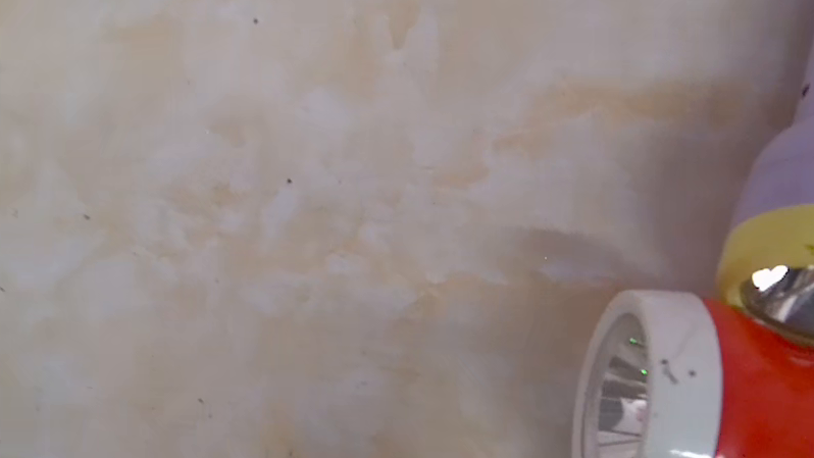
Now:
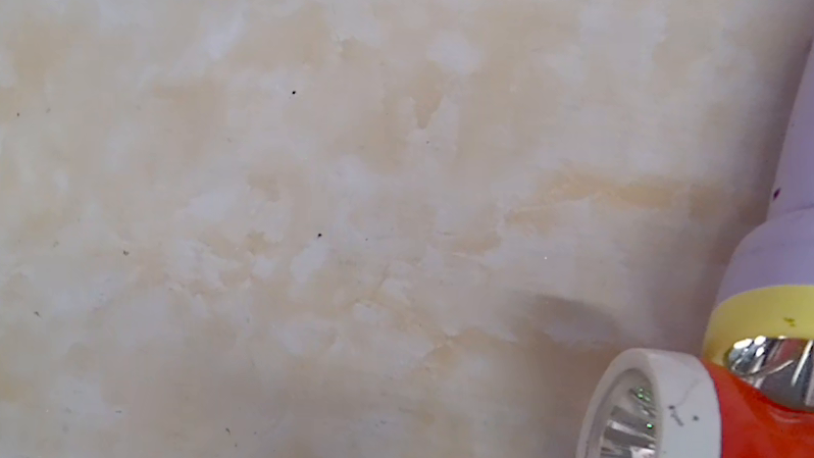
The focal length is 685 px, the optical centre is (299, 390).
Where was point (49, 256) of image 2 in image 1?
[10, 227]
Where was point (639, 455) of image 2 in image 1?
[634, 409]
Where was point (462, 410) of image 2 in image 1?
[449, 365]
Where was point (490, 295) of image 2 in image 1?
[477, 233]
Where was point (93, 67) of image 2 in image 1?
[43, 14]
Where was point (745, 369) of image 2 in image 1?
[766, 299]
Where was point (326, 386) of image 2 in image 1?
[302, 347]
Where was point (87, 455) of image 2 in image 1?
[60, 435]
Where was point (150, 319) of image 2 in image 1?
[116, 287]
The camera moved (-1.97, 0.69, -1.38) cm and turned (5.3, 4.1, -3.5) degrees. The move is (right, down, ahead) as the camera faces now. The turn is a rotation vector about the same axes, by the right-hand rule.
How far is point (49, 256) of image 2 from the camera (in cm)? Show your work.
Match in image 1: (10, 227)
Lens distortion: small, but non-square pixels can throw off triangulation
Depth ≈ 21.4 cm
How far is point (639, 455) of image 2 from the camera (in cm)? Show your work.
Match in image 1: (634, 409)
Lens distortion: small
Corrected for the turn = (634, 409) rotated by (-5.3, -4.1, 3.5) degrees = (574, 490)
Parallax in x = 574 - 639 = -65 px
Pixels from centre = 574 - 299 = 275 px
Depth = (focal length × move right - pixels from centre × move ahead) / parallax = (685 × (-1.97) - 275 × (-1.38)) / (-65) = (-1349.45 - (-379.5)) / (-65) = -969.95 / (-65) = 14.9 cm
